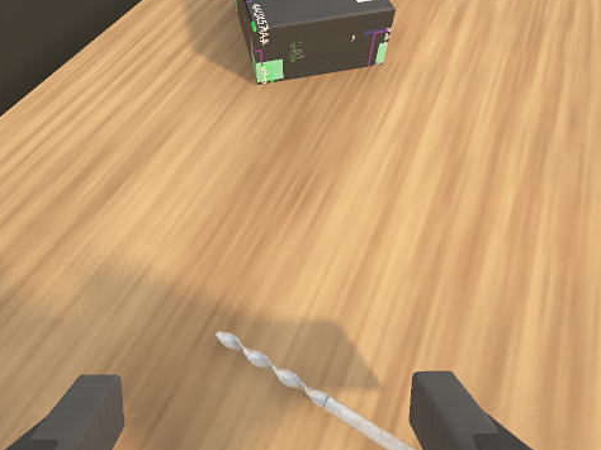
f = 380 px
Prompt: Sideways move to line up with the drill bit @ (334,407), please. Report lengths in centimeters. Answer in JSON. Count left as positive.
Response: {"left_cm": -1.6}

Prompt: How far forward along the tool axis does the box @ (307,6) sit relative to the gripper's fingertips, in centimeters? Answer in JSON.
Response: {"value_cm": 8.4}

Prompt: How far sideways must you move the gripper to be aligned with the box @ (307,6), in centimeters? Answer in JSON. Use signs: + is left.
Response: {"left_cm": -1.6}

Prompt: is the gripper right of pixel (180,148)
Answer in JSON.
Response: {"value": true}

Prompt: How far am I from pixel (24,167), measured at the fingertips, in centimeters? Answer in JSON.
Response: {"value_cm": 12.1}

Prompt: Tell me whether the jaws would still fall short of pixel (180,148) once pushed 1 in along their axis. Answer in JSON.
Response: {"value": true}

